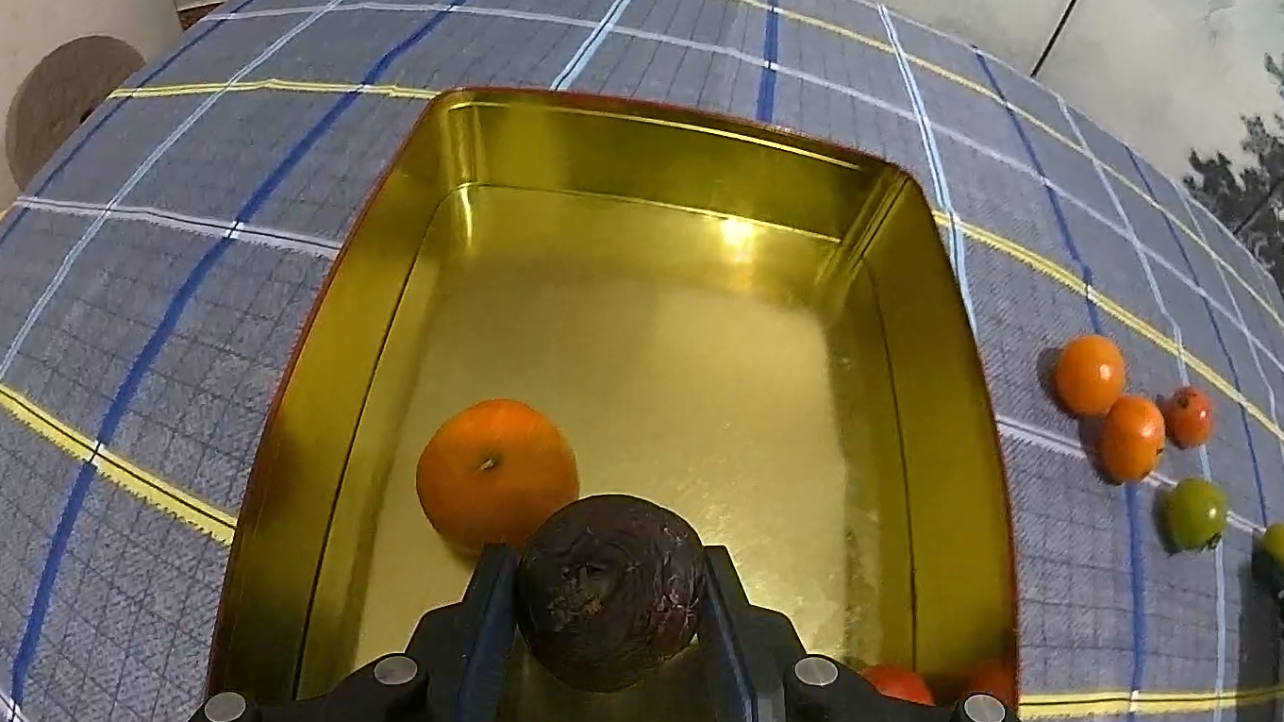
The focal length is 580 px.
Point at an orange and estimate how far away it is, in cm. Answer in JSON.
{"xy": [497, 476], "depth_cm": 13.1}
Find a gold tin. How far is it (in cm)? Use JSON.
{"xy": [941, 337], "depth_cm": 15.8}
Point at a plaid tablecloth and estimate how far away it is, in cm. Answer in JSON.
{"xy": [176, 299], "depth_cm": 18.4}
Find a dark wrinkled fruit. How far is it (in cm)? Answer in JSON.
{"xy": [612, 603], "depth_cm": 10.0}
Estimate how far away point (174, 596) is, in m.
0.135
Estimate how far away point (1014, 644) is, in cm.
10.3
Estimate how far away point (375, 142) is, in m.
0.231
